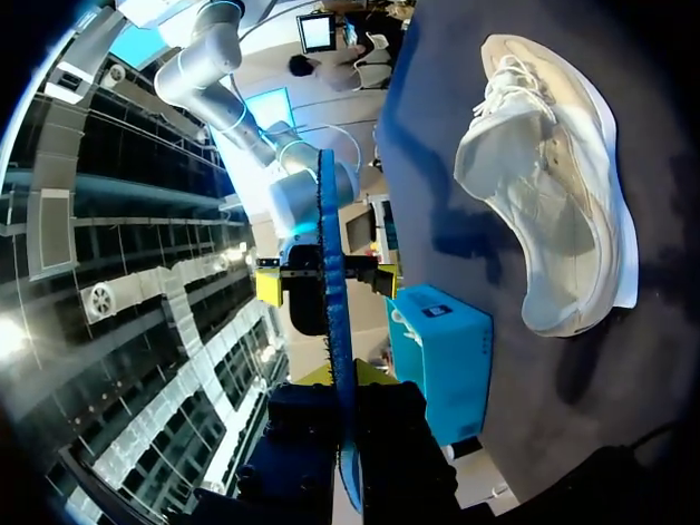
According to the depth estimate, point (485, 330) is 35 cm from the camera.
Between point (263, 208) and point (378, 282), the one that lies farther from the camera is point (263, 208).
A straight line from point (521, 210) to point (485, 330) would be 27 cm long.
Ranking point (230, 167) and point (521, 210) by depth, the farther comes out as point (230, 167).
